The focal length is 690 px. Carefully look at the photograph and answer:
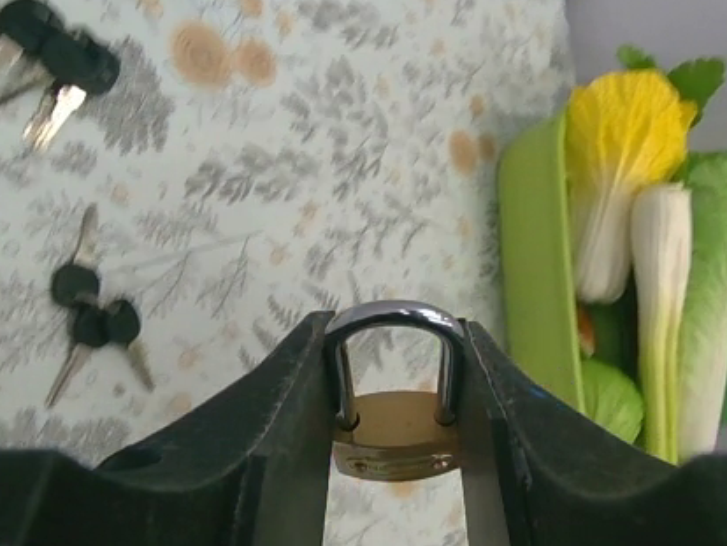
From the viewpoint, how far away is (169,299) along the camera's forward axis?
0.38 metres

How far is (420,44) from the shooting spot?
0.56 m

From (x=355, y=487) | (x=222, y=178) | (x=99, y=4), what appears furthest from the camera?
(x=355, y=487)

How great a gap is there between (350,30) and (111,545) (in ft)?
1.64

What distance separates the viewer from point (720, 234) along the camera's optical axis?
578 millimetres

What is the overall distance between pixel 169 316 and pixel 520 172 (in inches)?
13.52

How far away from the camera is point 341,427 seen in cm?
15.3

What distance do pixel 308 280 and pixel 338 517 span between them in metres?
0.16

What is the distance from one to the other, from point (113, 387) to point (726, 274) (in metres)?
0.50

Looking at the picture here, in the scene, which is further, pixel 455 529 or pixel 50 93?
pixel 455 529

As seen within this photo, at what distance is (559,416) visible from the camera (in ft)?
0.29

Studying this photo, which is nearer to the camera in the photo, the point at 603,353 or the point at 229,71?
the point at 229,71

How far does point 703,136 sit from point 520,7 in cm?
24.6

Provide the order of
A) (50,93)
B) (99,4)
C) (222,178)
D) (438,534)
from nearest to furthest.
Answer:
(50,93)
(99,4)
(222,178)
(438,534)

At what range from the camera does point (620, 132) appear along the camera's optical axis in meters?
0.55

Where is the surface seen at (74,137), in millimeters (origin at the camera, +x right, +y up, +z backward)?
(-144, 68, -350)

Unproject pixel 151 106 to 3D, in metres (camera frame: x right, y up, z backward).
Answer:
(-0.116, 0.092, -0.382)

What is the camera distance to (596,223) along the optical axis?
22.51 inches

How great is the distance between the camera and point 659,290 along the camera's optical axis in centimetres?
55.6

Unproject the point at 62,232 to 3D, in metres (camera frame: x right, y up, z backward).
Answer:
(-0.146, 0.020, -0.342)

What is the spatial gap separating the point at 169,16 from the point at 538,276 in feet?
1.15

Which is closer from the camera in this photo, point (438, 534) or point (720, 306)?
point (438, 534)

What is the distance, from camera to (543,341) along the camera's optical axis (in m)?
0.57
